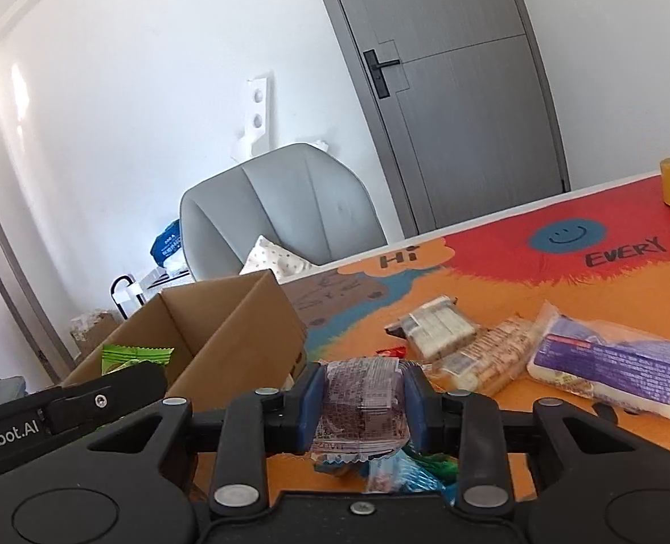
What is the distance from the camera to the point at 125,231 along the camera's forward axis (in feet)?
7.354

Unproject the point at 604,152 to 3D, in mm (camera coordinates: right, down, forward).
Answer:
(1004, -452, 1320)

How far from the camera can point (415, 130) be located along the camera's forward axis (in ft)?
6.032

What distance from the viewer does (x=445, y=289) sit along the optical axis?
0.434 m

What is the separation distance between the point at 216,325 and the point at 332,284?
181 millimetres

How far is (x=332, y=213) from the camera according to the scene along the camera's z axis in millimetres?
1035

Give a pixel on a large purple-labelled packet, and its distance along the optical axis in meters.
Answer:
(615, 371), 0.208 meters

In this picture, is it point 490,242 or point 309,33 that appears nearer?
point 490,242

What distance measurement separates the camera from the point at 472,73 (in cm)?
169.3

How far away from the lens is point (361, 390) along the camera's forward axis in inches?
4.82

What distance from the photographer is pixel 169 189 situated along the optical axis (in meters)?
2.100

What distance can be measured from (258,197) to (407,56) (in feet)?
3.727

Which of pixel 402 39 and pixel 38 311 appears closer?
pixel 402 39

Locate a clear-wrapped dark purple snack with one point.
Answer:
(362, 408)

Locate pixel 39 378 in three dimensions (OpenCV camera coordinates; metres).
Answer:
(-2.192, 0.773, 2.508)

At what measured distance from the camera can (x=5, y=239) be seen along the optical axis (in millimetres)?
2170

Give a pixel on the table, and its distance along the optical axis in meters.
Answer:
(634, 277), 0.319 meters

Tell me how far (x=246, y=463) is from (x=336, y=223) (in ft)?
3.222

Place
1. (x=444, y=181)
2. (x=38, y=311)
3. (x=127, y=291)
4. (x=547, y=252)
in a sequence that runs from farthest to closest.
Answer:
(x=38, y=311) > (x=127, y=291) > (x=444, y=181) > (x=547, y=252)

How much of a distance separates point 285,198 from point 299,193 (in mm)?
37
